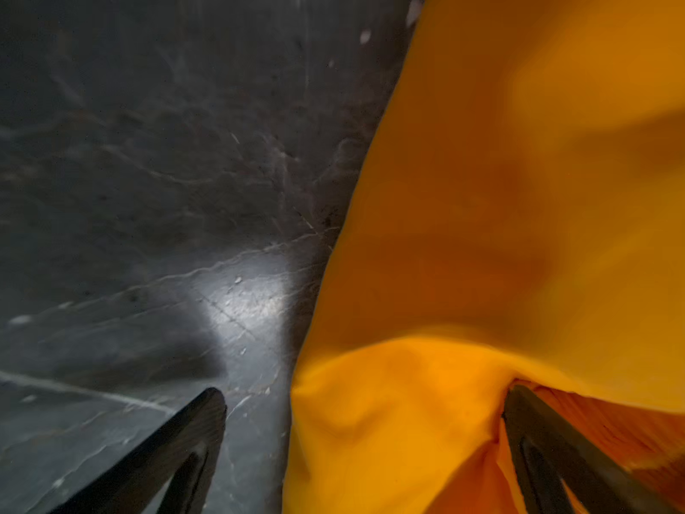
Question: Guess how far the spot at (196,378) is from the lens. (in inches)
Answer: 4.2 in

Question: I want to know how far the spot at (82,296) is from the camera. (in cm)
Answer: 8.5 cm

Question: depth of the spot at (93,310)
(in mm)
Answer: 87 mm

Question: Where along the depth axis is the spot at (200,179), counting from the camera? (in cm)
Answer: 8.1 cm

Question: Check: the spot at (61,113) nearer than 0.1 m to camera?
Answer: yep

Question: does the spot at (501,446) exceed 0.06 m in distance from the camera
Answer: yep

